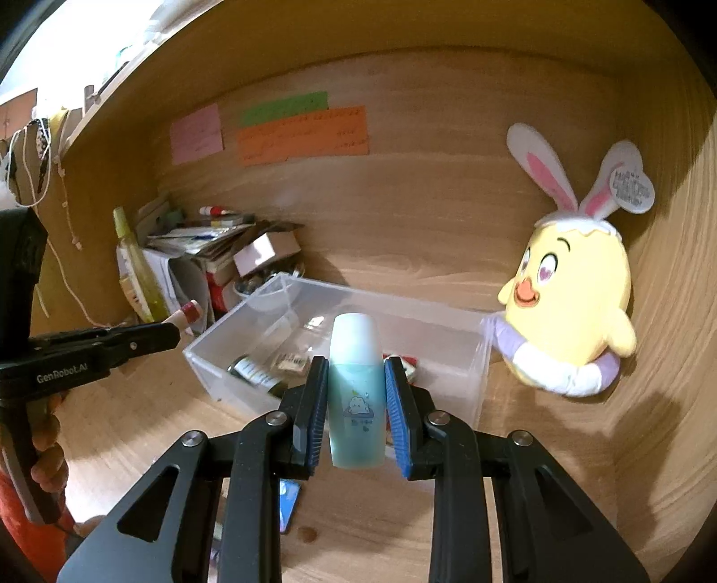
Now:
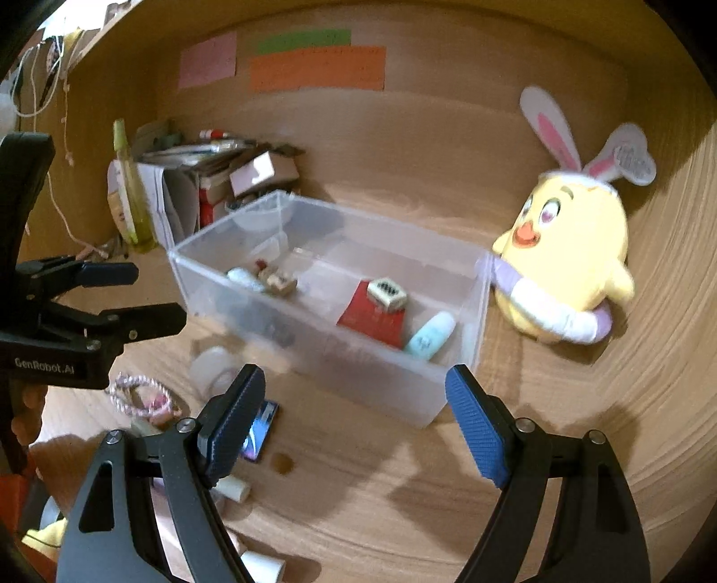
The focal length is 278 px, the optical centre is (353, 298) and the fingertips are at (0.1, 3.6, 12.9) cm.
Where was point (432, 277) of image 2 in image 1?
[438, 344]
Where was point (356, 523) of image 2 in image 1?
[375, 579]
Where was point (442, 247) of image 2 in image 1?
[443, 317]
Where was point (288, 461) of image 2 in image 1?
[313, 532]
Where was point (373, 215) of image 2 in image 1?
[374, 293]
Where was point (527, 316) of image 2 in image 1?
[530, 379]
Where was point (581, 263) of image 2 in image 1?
[582, 318]
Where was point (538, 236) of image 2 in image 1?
[538, 295]
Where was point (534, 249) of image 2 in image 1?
[535, 308]
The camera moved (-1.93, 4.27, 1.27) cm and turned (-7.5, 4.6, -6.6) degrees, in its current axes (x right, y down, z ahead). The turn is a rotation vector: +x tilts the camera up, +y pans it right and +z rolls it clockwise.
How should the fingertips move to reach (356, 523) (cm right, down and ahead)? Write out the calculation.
In image 1: (375, 579)
Lens distortion: too large to triangulate
Depth by eye ≈ 13.1 cm
Right of the camera ≈ 0.2 cm
Down from the camera ≈ 14.0 cm
From the fingertips = (right, down, depth) - fingertips = (0.2, 14.0, 13.1) - (0.1, 3.6, 12.9) = (0.1, 10.4, 0.2) cm
Is that point where the fingertips would close? no
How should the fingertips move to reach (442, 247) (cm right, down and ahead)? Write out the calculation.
In image 1: (443, 317)
Lens distortion: too large to triangulate
Depth by eye ≈ 26.2 cm
Right of the camera ≈ 8.8 cm
Down from the camera ≈ -5.0 cm
From the fingertips = (right, down, depth) - fingertips = (8.8, -5.0, 26.2) - (0.1, 3.6, 12.9) = (8.7, -8.6, 13.3) cm
Is that point where the fingertips would close? no
